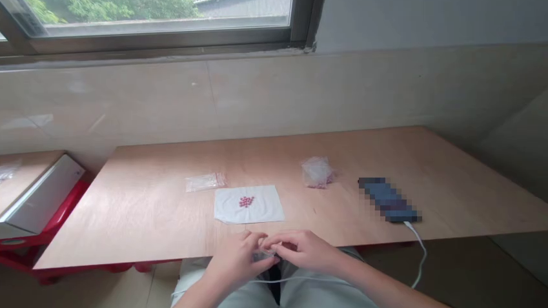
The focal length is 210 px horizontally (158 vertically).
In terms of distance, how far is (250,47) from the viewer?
0.561m

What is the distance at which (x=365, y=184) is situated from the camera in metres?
0.640

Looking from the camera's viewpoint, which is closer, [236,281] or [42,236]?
[236,281]

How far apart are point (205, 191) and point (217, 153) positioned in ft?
0.695

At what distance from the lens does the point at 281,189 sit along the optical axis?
603mm

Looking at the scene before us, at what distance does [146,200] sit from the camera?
54.2cm

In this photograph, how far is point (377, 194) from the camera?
1.992ft

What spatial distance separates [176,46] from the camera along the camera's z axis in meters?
0.532

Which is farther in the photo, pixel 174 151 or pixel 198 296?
pixel 174 151

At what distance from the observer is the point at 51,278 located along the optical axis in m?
0.841

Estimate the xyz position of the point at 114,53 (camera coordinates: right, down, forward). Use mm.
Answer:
(-430, -358, 511)

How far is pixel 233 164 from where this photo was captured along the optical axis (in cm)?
68.2

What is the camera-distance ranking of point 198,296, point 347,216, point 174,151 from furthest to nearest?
point 174,151 > point 347,216 > point 198,296

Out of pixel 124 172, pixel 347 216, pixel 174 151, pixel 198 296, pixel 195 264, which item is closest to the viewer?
pixel 198 296

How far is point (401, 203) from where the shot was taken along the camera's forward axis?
1.921 feet

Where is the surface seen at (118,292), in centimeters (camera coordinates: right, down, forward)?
(-70.5, 83.0, 86.6)

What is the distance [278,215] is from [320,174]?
20.2 centimetres

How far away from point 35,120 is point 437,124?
60.66 inches

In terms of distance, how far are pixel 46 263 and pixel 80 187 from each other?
46.9 cm

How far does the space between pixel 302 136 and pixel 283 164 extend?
0.705ft

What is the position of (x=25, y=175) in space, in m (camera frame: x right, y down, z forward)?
(-0.831, 0.096, 0.598)

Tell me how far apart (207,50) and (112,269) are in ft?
4.121
